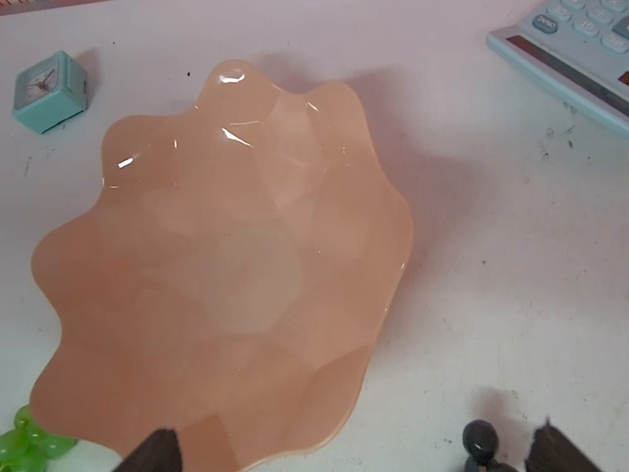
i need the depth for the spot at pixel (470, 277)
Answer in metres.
0.259 meters.
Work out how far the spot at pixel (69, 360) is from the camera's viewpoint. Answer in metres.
0.284 meters.
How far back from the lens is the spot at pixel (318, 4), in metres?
0.384 meters.
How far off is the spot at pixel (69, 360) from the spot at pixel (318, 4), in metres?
0.334 meters.
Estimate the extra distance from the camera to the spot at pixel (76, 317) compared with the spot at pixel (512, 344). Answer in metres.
0.060 meters.
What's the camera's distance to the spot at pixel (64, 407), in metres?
0.263 meters.
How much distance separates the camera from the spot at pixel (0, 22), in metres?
0.570 meters.
